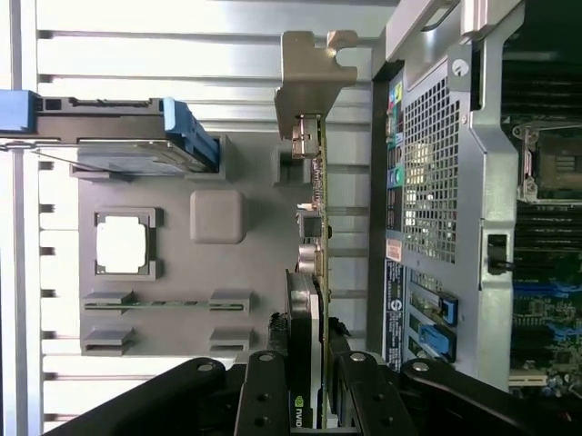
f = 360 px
Query: Compare the depth of the spot at pixel (256, 229) and the gpu @ (311, 318); which is closer to the camera?
Result: The gpu @ (311, 318) is nearer.
Query: The spot at pixel (512, 68) is how far from the camera? [cm]
Result: 31.8 centimetres or so.
Query: Looking at this photo, is the spot at pixel (459, 279) farther from the camera than the spot at pixel (461, 375)?
Result: yep
